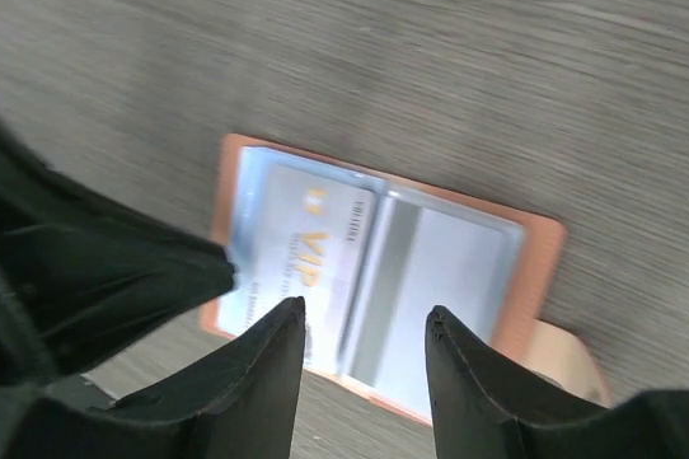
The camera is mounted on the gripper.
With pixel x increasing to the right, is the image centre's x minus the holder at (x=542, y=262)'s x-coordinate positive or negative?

negative

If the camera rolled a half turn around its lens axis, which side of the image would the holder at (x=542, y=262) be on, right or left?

left

